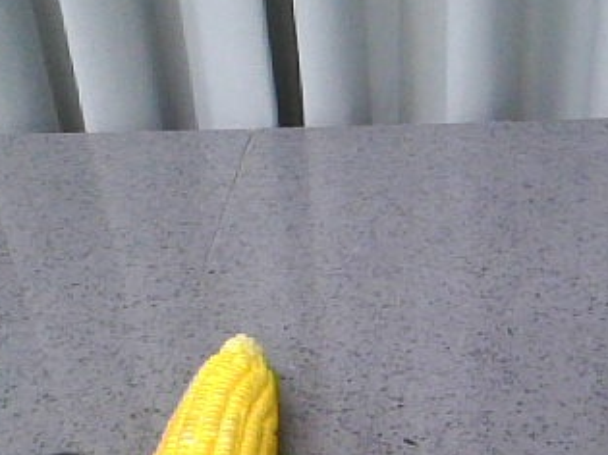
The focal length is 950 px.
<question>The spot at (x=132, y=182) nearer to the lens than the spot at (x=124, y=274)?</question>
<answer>no</answer>
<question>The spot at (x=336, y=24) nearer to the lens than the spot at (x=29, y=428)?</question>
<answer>no</answer>
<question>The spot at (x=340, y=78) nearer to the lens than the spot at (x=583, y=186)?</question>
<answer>no</answer>
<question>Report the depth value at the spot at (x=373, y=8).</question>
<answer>approx. 72.0 centimetres</answer>
